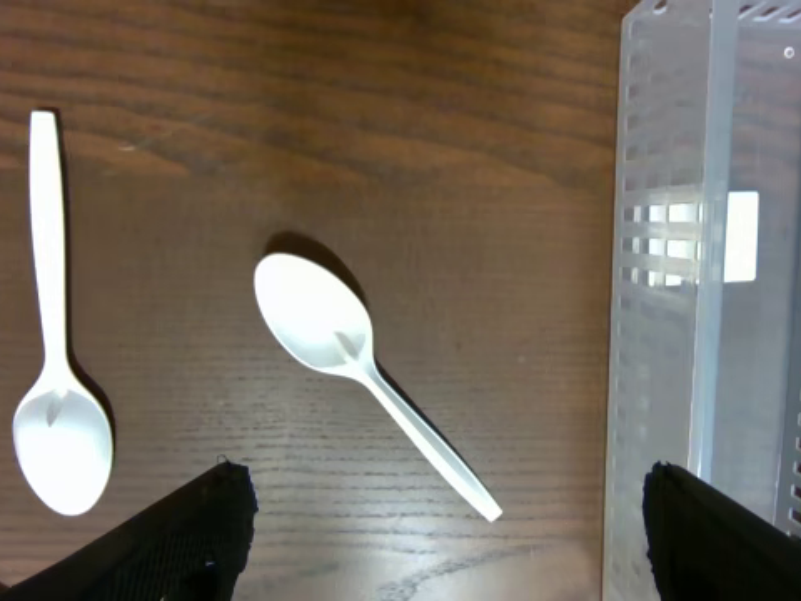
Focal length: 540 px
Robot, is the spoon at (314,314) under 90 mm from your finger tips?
no
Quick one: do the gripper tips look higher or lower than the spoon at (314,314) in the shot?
lower
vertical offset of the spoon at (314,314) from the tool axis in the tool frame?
down: 37 mm
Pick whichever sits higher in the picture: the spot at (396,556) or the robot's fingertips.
the robot's fingertips
